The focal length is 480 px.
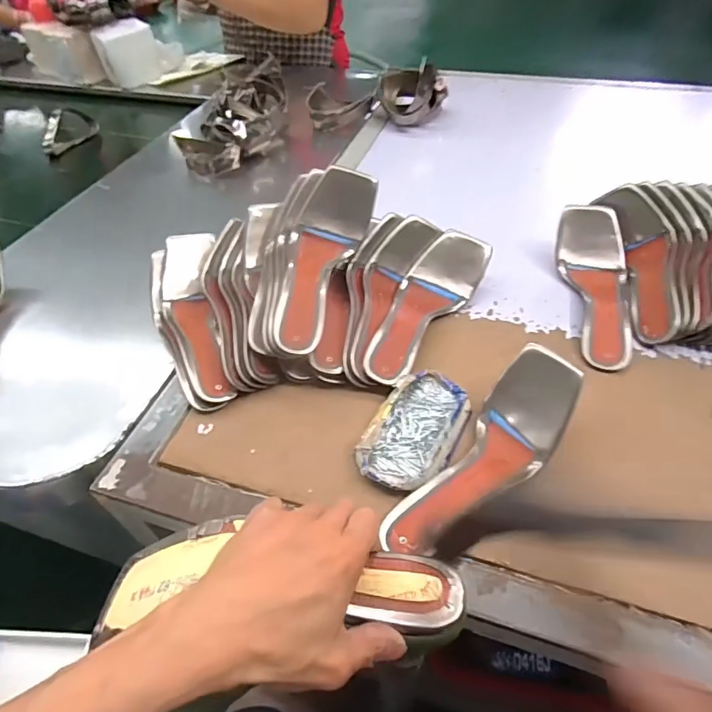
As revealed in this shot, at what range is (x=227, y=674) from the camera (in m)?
0.23

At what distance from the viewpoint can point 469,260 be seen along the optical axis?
596 mm

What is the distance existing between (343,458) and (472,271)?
0.949 ft

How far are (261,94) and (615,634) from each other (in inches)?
41.70

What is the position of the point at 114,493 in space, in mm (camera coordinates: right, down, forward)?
(-223, 127, 443)

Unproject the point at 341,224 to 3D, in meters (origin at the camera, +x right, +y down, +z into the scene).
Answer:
(-0.017, -0.154, 0.564)

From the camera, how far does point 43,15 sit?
1192mm

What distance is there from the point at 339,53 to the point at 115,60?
579mm

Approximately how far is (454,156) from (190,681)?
1.11 meters

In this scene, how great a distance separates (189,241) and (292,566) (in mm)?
453

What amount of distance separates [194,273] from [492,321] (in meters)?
0.37

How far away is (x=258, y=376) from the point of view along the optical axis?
50.6 centimetres

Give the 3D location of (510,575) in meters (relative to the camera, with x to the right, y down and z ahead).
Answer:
(0.120, 0.171, 0.374)

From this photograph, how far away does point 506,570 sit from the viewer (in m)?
0.38

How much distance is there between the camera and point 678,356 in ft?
1.74

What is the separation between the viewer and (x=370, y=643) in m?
0.28

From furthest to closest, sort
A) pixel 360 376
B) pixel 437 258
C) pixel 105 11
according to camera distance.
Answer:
pixel 105 11 → pixel 437 258 → pixel 360 376

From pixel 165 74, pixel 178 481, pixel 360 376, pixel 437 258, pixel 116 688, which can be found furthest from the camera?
pixel 165 74

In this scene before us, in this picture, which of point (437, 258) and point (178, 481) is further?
point (437, 258)

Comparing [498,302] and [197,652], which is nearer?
[197,652]

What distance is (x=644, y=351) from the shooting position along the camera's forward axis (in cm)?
53.3

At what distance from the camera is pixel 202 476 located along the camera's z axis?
0.45 meters
